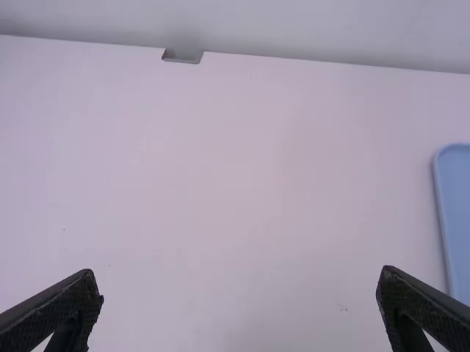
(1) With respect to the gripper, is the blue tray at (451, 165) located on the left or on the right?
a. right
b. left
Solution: a. right
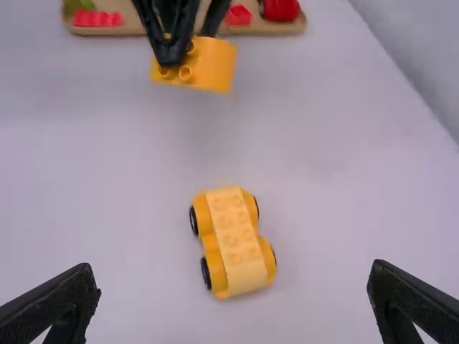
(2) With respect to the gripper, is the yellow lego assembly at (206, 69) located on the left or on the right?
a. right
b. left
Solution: b. left
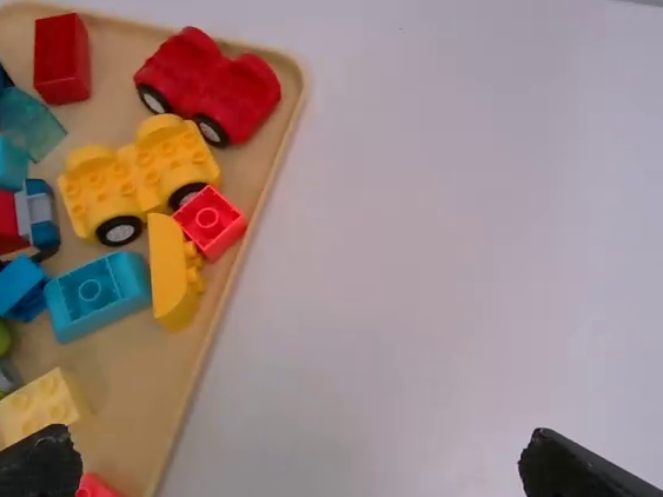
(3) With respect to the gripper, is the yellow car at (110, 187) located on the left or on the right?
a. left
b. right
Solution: a. left
